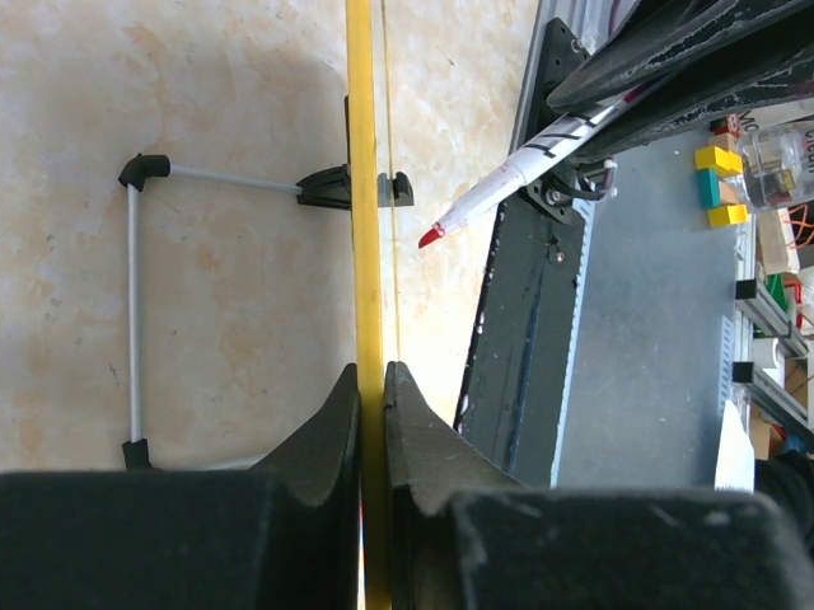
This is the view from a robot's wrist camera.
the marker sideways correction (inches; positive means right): 2.3
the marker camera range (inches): 6.2
